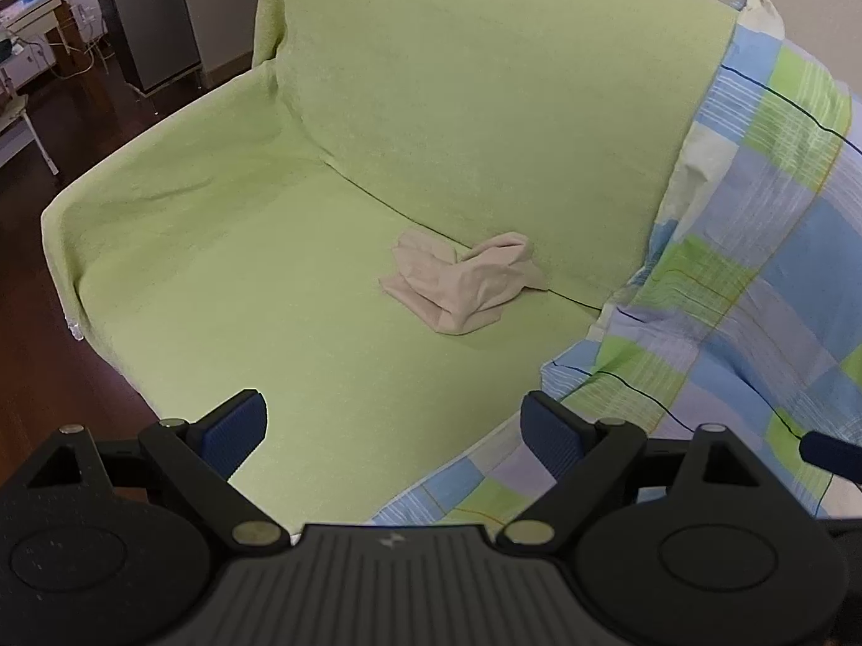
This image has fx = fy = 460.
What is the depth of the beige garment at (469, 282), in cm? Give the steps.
Real span ≈ 26.6 cm
Edges: (380, 280), (547, 285)
Span in pixels = √((547 − 380)² + (285 − 280)²) = 167 px
Distance from the camera = focal length × real span / span in pixels = 460 × 26.6 / 167 = 73.3 cm
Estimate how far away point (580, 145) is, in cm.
49.9
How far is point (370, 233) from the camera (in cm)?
81.4
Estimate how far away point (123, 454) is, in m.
0.083
